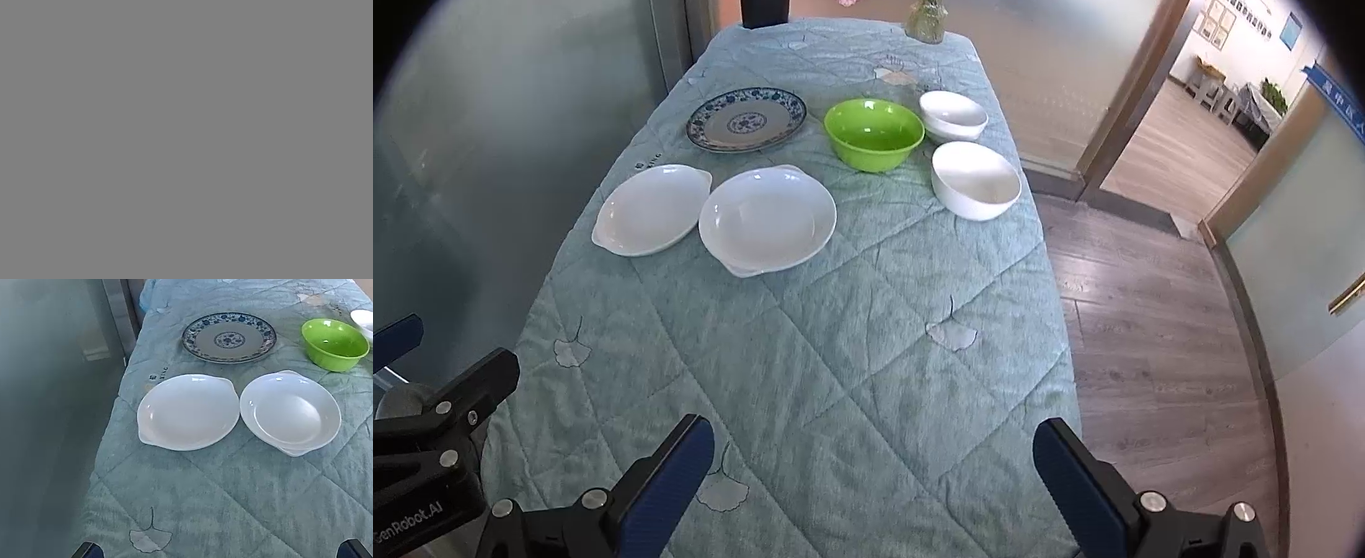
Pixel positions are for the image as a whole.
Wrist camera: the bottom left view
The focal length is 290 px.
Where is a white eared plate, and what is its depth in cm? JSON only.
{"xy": [187, 411], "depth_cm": 44.7}
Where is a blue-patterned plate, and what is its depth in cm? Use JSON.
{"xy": [229, 337], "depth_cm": 56.7}
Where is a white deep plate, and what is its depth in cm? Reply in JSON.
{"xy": [290, 414], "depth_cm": 43.5}
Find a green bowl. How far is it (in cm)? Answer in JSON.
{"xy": [334, 343], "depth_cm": 52.4}
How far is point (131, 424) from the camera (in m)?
0.44
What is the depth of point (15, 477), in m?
0.76
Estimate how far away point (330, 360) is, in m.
0.47
